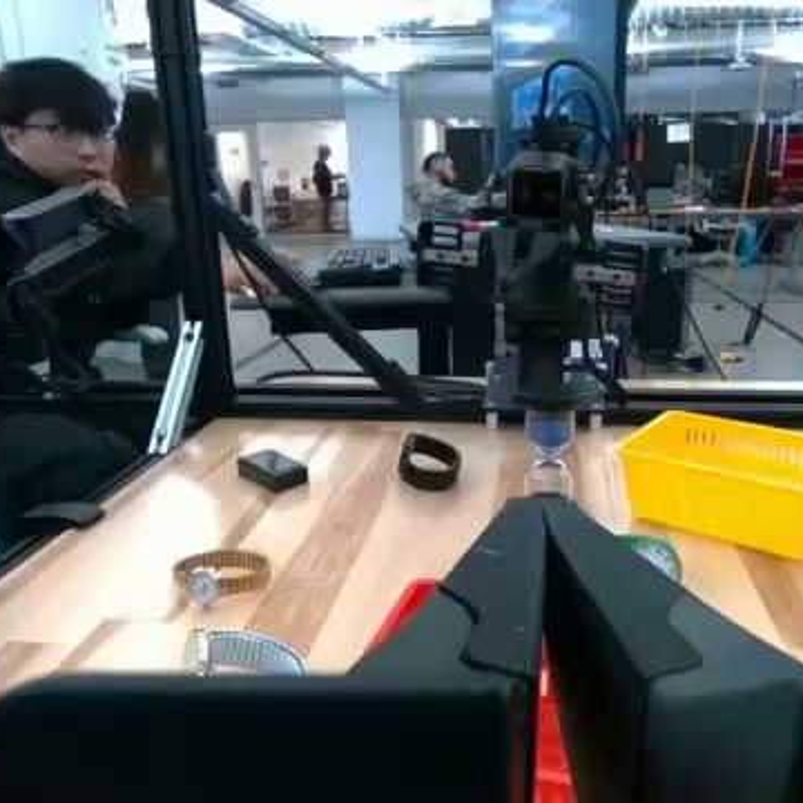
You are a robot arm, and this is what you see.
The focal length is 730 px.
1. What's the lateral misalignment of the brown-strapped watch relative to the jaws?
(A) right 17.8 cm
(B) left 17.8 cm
B
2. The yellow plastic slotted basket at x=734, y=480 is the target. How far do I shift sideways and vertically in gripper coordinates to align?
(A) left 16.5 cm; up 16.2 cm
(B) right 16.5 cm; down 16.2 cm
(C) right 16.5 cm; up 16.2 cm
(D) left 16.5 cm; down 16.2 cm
B
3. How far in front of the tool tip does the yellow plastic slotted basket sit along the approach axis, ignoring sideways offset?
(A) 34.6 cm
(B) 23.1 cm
A
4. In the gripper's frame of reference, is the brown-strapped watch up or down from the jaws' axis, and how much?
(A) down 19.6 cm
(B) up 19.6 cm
A
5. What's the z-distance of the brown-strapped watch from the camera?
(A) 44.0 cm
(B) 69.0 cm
A
